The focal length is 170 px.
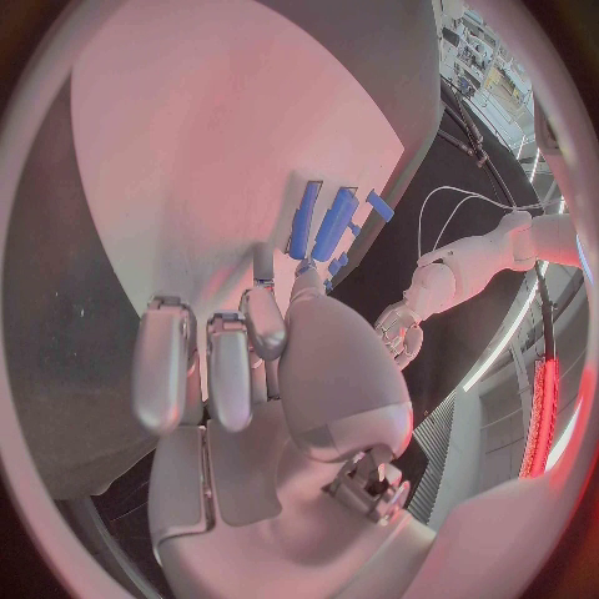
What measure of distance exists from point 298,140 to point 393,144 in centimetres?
19.8

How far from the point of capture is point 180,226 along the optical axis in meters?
0.068

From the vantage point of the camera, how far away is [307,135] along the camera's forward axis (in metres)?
0.086

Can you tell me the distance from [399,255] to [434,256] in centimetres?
36.1

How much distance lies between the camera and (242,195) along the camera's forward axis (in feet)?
0.281

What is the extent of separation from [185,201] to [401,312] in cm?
39.8

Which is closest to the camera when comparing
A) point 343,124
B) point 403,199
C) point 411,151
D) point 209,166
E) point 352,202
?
point 209,166

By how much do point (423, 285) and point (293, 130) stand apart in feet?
1.154

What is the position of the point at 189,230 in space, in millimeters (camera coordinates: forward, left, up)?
(74, 53, 28)

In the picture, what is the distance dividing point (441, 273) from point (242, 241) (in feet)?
1.203

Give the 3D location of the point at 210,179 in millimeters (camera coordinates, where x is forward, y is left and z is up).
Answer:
(65, 39, 45)

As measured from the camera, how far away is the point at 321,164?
11.3 cm

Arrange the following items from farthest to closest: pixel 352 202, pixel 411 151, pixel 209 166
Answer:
pixel 411 151, pixel 352 202, pixel 209 166

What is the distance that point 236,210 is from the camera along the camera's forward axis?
8.9cm

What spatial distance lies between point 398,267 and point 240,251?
2.343 ft

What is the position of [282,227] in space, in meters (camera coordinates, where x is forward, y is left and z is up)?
(0.132, 0.009, 0.046)

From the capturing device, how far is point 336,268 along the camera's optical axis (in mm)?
293

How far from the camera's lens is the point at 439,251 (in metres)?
0.276

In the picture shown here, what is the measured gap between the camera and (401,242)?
1.956ft

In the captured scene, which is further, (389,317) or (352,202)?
(389,317)

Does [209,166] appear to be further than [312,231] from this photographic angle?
No

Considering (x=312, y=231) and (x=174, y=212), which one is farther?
(x=312, y=231)

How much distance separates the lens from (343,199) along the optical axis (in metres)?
0.125
